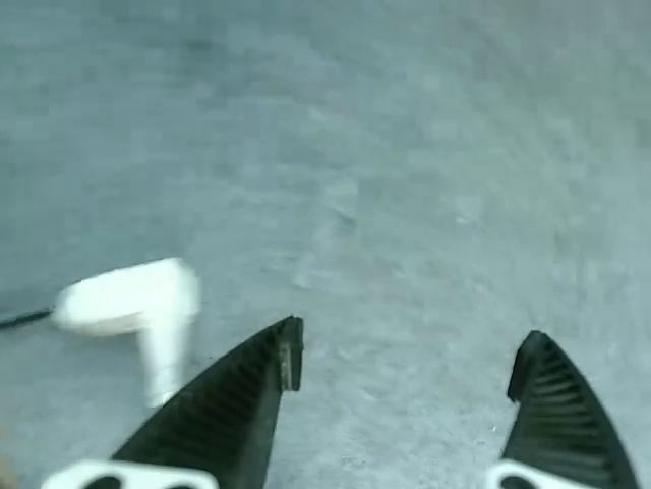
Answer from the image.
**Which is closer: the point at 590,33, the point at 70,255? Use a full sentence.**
For the point at 590,33 versus the point at 70,255, closer to the camera is the point at 590,33.

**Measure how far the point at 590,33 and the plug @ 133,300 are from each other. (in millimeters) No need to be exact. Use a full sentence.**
The distance from the point at 590,33 to the plug @ 133,300 is 227 mm.

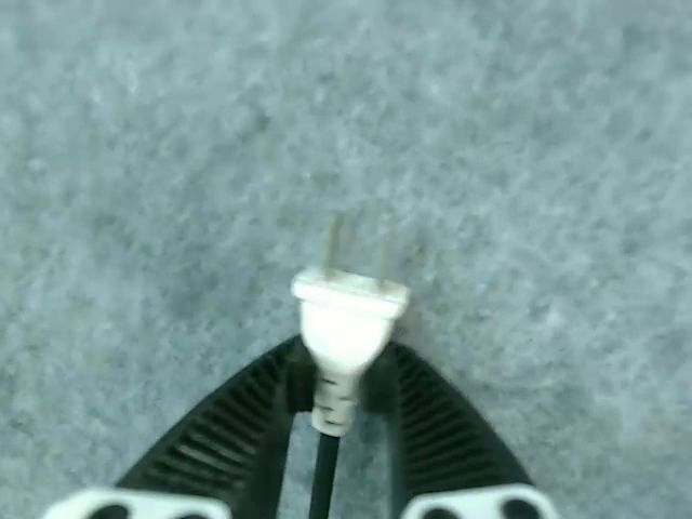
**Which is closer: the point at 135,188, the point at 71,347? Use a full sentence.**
For the point at 135,188 versus the point at 71,347, closer to the camera is the point at 135,188.

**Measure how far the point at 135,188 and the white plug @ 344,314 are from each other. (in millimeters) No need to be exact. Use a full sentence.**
The distance from the point at 135,188 to the white plug @ 344,314 is 60 mm.

